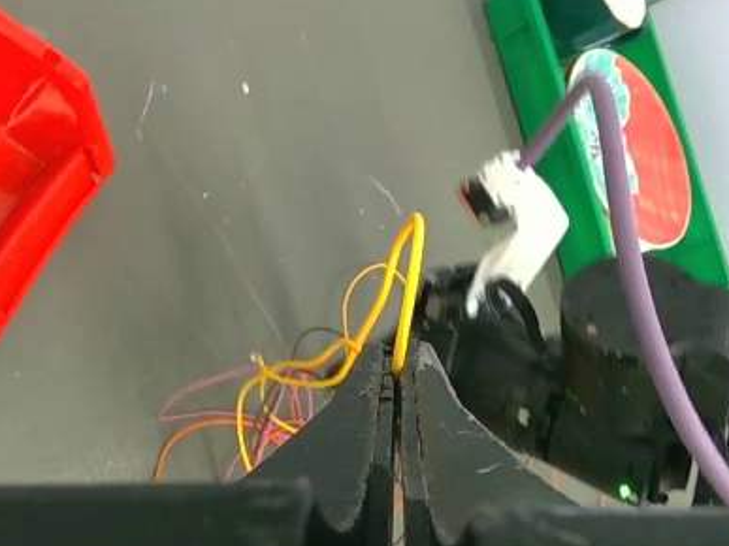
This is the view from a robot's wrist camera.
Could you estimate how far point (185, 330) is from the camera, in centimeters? Depth: 44.1 cm.
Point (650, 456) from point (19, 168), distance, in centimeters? I'd say 34.6 cm.
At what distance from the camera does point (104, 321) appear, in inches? Maybe 16.2 in.
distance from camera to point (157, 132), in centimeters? 45.9 cm, roughly.
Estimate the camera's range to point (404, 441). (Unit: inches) The depth is 3.7 in.
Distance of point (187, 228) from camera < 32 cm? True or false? false
